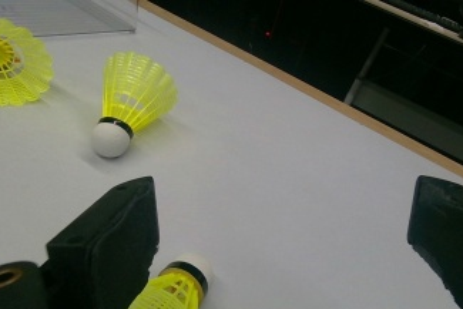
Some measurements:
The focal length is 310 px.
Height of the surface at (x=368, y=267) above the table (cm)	0
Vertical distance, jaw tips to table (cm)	10
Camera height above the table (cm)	17
